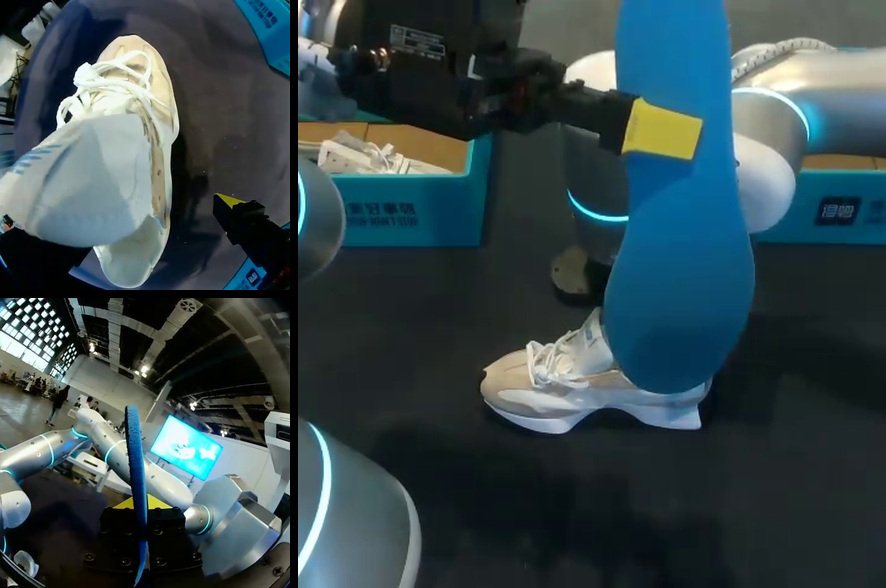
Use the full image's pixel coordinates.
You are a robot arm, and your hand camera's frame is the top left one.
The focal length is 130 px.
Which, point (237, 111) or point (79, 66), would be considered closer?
point (237, 111)

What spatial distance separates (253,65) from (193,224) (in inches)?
12.38

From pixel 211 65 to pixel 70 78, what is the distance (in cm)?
24.5

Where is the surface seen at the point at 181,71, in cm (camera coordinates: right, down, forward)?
(4.9, -10.8, 16.2)

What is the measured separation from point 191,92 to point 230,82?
73mm

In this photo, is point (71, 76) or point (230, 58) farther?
point (71, 76)

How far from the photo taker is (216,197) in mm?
92

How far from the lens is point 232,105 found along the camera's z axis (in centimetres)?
15.4

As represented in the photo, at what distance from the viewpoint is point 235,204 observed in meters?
0.07

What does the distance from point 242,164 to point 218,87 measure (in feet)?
0.42

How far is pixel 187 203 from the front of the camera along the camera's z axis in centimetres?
17.1

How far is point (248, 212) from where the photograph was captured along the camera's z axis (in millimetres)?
50

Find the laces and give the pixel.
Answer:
(107,74)

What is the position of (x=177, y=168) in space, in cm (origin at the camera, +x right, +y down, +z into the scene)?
(4.4, 3.2, 17.1)

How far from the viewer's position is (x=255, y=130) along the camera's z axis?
15.0 cm

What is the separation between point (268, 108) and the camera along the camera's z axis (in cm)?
14.3

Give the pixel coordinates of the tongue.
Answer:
(87,175)

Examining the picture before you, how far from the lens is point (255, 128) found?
0.493ft
